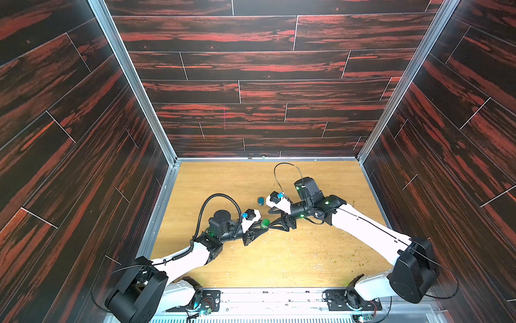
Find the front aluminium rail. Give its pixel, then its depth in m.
(237, 305), 0.749 m
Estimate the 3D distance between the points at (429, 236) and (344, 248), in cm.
31.4
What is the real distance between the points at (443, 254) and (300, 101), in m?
0.825
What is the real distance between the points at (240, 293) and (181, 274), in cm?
35.2
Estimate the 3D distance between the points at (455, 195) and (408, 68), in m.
0.550
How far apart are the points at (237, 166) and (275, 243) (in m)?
0.519
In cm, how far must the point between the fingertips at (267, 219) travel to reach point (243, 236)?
11.0
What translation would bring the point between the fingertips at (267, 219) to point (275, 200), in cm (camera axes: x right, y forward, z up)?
2.1, -10.8, 8.6
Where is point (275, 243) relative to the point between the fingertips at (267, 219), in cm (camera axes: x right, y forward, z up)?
4.1, 14.4, -13.7
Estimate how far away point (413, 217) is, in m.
0.838
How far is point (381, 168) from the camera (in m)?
1.069
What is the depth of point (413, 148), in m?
0.835
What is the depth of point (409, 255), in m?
0.418
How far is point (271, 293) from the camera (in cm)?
78.2
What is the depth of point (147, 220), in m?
1.003
